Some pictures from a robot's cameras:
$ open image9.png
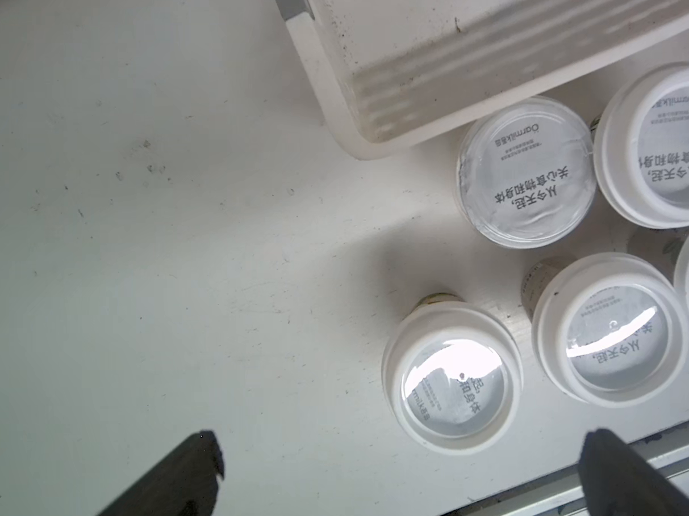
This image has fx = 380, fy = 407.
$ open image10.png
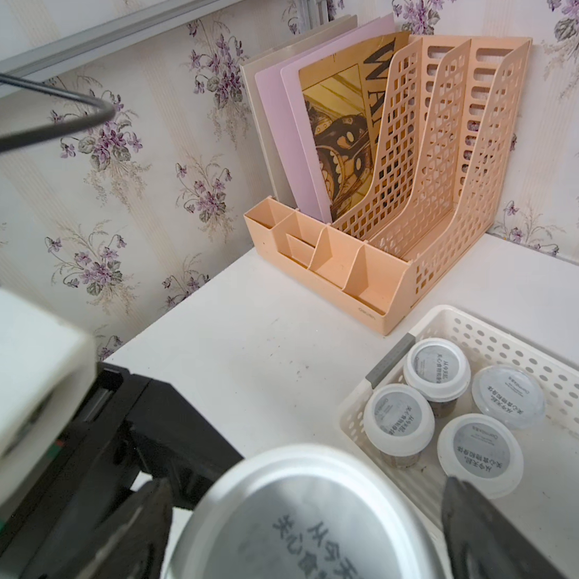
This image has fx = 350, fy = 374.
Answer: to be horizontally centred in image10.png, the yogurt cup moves left.
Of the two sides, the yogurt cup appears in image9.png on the right.
